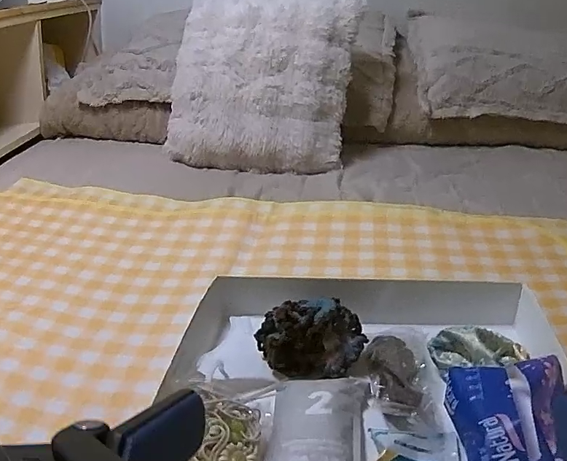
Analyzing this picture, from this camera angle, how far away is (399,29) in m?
1.35

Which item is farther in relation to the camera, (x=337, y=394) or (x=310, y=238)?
(x=310, y=238)

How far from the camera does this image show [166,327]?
562mm

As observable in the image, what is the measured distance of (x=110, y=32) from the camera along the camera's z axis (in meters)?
1.47

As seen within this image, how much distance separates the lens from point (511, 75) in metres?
1.07

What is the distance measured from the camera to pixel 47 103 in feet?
3.87

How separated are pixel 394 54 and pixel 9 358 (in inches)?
41.17

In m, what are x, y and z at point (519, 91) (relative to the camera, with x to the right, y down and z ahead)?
(0.497, -0.307, 1.062)

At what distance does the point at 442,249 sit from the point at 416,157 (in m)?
0.41

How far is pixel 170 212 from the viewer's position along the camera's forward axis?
836 millimetres

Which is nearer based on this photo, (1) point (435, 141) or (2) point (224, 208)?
(2) point (224, 208)

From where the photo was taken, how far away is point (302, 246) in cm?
71.8

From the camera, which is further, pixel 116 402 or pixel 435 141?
pixel 435 141

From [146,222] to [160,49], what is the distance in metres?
0.53

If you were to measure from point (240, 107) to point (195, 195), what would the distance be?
201mm

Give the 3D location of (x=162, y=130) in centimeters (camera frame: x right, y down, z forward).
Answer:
(-26.9, -21.8, 116.1)

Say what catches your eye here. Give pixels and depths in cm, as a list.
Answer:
- yellow checked cloth [44, 279]: 65.1 cm

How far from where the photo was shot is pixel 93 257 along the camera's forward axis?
2.321ft
